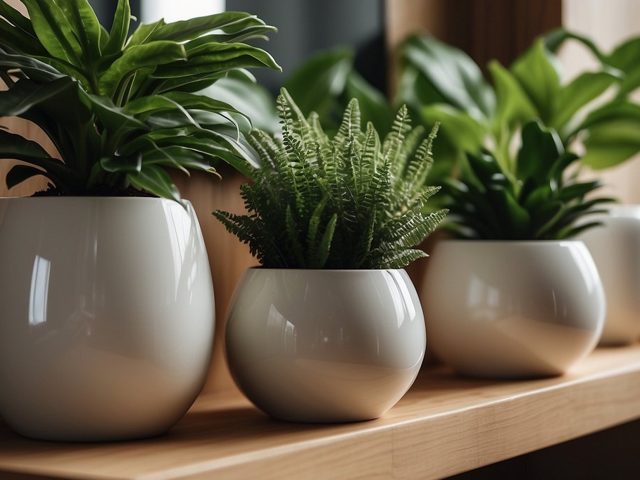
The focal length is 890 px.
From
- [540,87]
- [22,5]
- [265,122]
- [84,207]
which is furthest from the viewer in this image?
[540,87]

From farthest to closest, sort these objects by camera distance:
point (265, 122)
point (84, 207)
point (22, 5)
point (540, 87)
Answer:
point (540, 87)
point (265, 122)
point (22, 5)
point (84, 207)

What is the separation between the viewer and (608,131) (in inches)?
44.9

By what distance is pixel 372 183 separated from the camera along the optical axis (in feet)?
2.35

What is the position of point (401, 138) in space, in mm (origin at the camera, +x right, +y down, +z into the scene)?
(71, -89, 777)

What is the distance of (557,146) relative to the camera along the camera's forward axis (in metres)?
0.99

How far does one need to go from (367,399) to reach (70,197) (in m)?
0.27

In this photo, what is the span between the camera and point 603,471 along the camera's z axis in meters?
1.40

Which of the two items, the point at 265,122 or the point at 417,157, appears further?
the point at 265,122

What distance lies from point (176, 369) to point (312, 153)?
0.69 feet

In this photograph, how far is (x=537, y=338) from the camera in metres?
0.93

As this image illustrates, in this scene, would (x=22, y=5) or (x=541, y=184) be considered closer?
(x=22, y=5)

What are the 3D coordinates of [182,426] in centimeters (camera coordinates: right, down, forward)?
(-11, 15, 71)

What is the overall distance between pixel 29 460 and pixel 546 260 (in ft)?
1.90

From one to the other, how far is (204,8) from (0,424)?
17.7 inches

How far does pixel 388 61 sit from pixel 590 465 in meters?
0.71

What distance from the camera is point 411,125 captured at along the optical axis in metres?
1.14

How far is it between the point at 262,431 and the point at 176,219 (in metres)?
0.17

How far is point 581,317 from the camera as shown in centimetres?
94

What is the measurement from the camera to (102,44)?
0.65 m

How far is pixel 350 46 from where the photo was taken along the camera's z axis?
112 cm

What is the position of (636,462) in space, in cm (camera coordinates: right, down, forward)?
(49, 35, 140)
